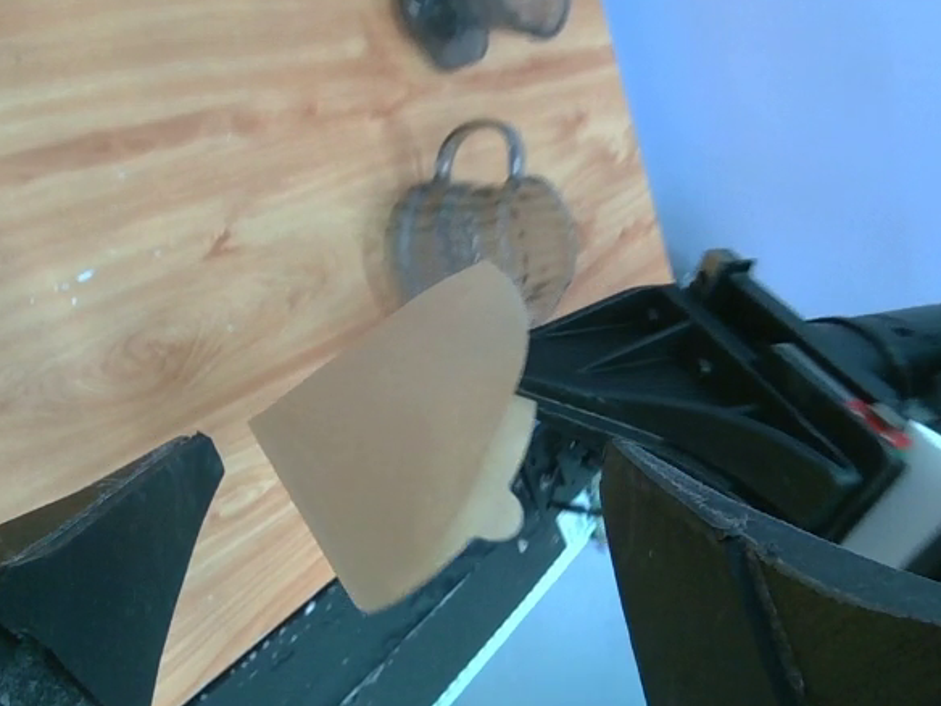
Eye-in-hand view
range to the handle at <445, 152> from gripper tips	363 mm
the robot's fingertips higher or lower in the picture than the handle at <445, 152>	lower
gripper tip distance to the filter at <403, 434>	60 mm
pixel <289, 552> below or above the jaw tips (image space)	below
